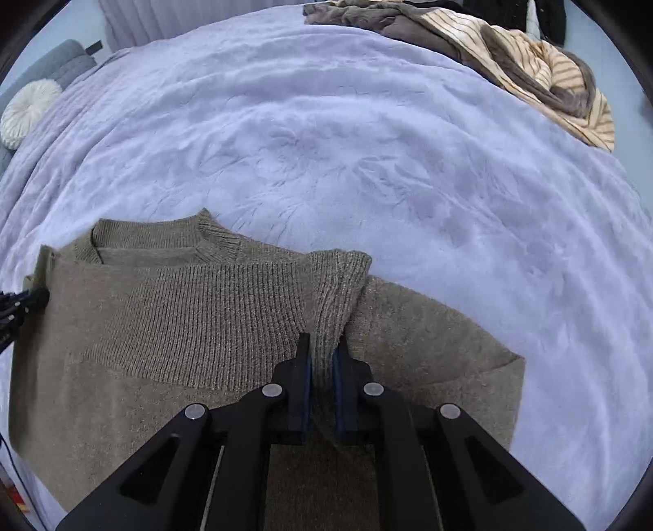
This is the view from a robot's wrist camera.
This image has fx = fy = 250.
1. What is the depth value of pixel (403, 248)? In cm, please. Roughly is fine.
It's 15 cm away.
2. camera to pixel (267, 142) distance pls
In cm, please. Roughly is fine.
19 cm or so.
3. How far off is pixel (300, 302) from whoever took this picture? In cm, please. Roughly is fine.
14 cm from the camera.
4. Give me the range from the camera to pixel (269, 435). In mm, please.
It's 65 mm away.
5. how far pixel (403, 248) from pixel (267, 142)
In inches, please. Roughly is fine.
6 in or so.
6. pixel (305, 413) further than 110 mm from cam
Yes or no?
No
